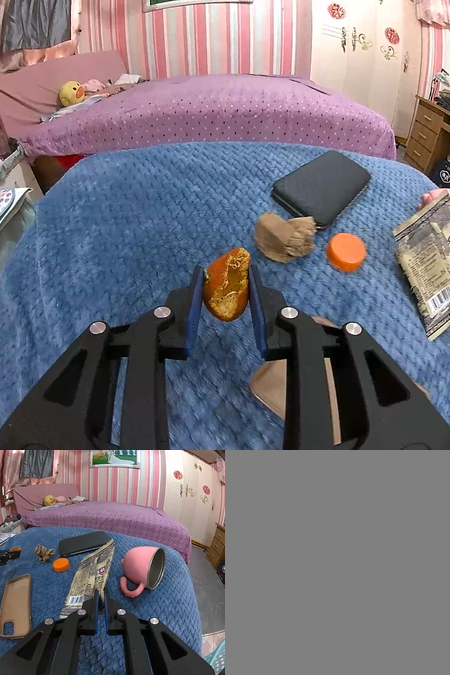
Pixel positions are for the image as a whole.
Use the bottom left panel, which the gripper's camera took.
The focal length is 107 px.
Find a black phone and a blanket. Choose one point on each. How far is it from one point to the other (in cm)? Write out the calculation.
Black phone: pixel (83, 546), depth ≈ 29.0 cm
Blanket: pixel (169, 606), depth ≈ 14.8 cm
Offset in the image plane ≈ 20.9 cm
Depth offset = 29.0 − 14.8 = 14.2 cm
Distance = √(offset in the image plane² + depth offset²) = √(20.9² + 14.2²) = 25.3 cm
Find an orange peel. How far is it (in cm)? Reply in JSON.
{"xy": [16, 549], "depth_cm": 20.6}
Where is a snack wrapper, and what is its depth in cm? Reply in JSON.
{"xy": [93, 571], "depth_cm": 15.8}
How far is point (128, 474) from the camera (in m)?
1.877
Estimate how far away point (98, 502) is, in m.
2.165
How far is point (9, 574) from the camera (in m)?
0.211
